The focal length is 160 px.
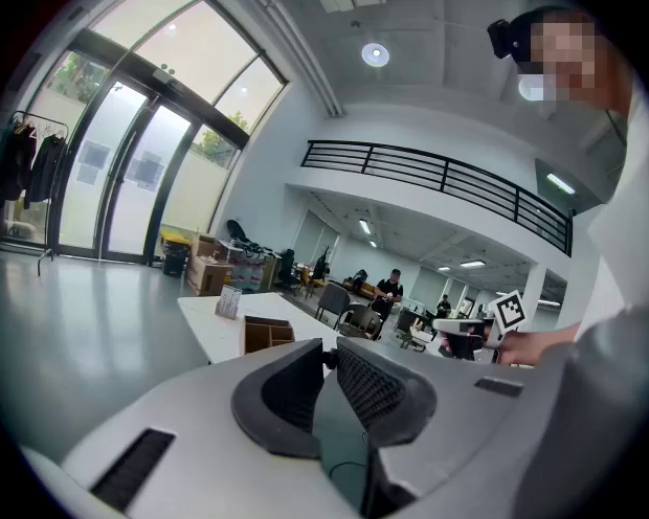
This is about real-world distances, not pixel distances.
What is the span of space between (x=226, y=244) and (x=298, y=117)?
3.328m

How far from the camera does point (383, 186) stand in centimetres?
256.5

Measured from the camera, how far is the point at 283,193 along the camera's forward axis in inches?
142.19

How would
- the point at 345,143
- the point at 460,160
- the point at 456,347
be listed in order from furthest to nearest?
the point at 345,143 → the point at 460,160 → the point at 456,347

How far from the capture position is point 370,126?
9.897 feet

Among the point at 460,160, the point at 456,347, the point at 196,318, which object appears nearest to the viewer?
the point at 456,347

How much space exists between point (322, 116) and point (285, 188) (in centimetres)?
247.6

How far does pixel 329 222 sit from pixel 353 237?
101.0 cm

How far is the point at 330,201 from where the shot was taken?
4543mm

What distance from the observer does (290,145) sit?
318.6 cm

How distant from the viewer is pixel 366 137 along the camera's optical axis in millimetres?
3006

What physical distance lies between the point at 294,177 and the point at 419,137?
2.886 meters

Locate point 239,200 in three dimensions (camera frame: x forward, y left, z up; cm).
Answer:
(272.1, 162.8, 113.1)

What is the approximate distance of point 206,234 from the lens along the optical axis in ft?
7.937

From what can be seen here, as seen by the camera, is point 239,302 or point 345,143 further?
point 345,143

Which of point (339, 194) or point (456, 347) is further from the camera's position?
point (339, 194)

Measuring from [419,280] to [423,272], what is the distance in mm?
306

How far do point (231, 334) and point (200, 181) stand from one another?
295.2 cm

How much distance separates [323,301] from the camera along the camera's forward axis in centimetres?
223.3

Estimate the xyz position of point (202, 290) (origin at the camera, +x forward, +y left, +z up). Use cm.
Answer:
(192.2, 173.9, -43.7)

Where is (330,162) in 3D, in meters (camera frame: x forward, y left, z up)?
(3.301, -0.125, 2.221)

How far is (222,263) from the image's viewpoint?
2.235 meters

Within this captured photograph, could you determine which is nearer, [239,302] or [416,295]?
[239,302]
